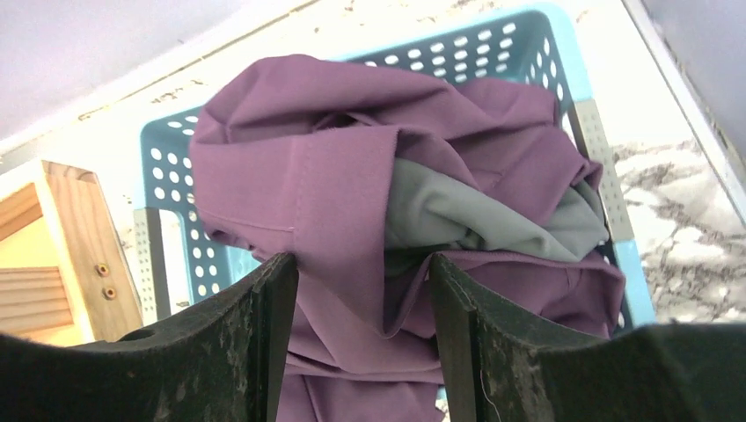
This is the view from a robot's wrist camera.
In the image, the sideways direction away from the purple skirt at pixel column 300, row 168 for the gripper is right.
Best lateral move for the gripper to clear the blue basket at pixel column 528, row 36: left.
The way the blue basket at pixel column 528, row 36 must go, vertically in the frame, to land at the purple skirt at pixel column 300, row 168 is down.
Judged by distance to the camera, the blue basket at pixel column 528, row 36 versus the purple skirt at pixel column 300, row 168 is farther.
